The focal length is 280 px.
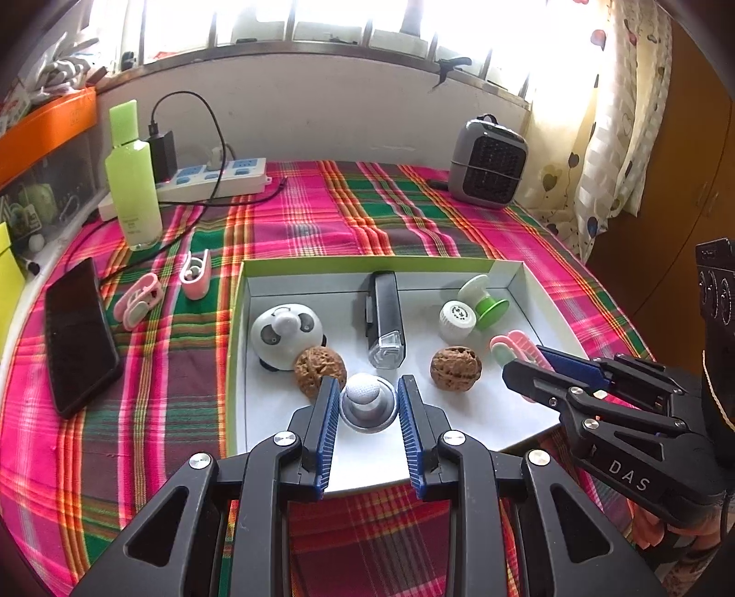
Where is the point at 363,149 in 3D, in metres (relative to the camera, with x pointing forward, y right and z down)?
(0.501, -0.009, -0.326)

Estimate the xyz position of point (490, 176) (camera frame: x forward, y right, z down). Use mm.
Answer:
(355, 182, -200)

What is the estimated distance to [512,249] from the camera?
1.062ft

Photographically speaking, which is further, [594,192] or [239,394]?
[594,192]

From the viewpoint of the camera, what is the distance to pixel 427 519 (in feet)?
0.391

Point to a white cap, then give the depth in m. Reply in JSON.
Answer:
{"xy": [456, 317], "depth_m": 0.195}

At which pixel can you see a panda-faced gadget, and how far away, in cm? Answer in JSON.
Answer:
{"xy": [287, 333], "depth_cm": 16.2}

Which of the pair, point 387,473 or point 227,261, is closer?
point 387,473

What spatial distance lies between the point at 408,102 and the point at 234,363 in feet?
1.838

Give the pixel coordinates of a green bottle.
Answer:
(133, 184)

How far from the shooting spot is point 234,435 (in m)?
0.112

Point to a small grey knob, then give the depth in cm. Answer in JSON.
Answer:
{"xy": [368, 404], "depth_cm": 10.5}

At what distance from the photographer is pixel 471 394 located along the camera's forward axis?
0.575ft

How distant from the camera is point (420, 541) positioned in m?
0.111

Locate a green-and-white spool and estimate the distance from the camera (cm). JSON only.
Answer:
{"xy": [485, 299], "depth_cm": 20.3}

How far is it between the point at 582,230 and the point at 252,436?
68.2 cm

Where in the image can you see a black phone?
(78, 335)

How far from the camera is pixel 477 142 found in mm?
319

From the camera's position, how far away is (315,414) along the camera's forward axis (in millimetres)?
92

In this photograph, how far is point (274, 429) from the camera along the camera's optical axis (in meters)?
0.140

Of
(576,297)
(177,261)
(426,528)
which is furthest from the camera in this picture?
(576,297)

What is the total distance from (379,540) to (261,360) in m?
0.124

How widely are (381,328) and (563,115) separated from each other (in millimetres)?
708
